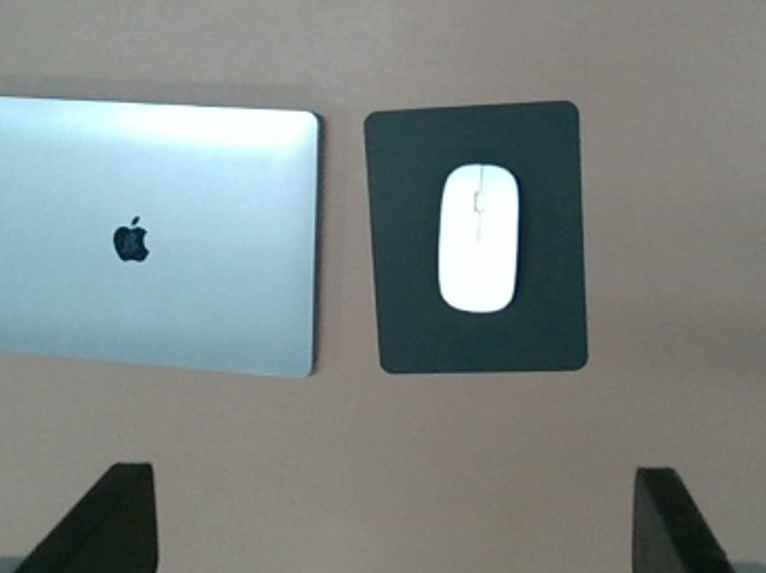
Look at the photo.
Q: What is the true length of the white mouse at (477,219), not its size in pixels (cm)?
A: 11.2
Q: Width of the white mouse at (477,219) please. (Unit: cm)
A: 5.9
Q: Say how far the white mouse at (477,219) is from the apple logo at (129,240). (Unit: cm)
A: 28.0
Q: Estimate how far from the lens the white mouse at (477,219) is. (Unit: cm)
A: 61.3
